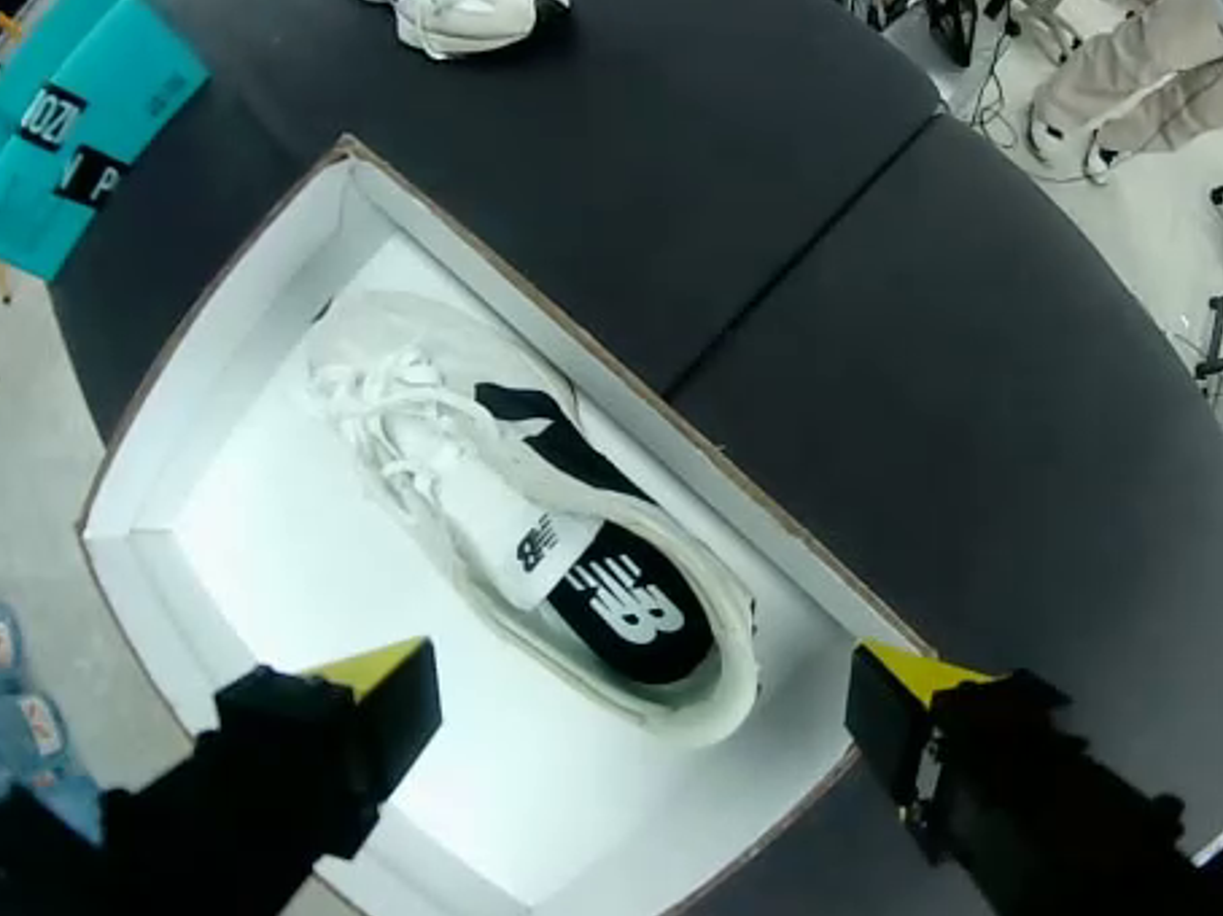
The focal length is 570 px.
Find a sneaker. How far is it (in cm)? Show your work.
Position in the image: (453, 421)
Opposite edges: (456, 587), (603, 456)
Size in pixels = sqrt((603 - 456)^2 + (587 - 456)^2) = 197 px
Physical size ≈ 8.3 cm
Depth = focal length * physical size / size in pixels = 570 * 8.3 / 197 = 24.0 cm
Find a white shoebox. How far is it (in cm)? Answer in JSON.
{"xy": [545, 833], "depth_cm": 28.9}
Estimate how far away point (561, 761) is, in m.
0.294
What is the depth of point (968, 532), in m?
0.310
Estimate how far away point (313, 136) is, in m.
0.342
